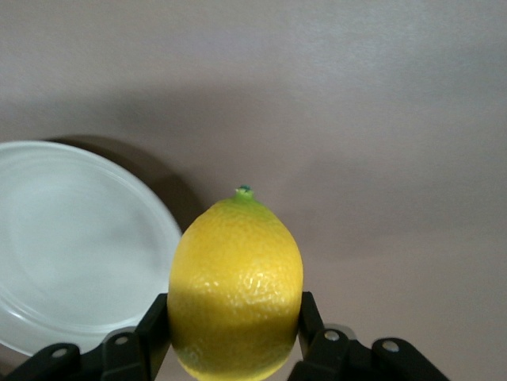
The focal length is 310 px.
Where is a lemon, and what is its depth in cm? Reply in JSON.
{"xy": [236, 277], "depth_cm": 12.2}
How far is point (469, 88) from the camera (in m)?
0.215
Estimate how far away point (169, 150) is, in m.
0.230
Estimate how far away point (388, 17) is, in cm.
20.1
